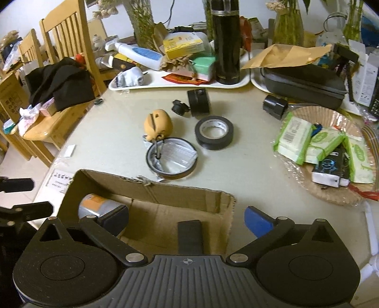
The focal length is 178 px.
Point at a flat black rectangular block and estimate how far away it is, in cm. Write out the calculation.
Location: (190, 238)
Edge pixels: (177, 238), (203, 237)
Apparent span = √((203 - 177)² + (238 - 237)²) = 26 px
Real span ≈ 3.3 cm
Distance from the camera = focal length · real span / apparent span = 178 · 3.3 / 26 = 22.6 cm
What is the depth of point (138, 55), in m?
0.474
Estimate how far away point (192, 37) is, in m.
0.397
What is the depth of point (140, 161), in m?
0.329
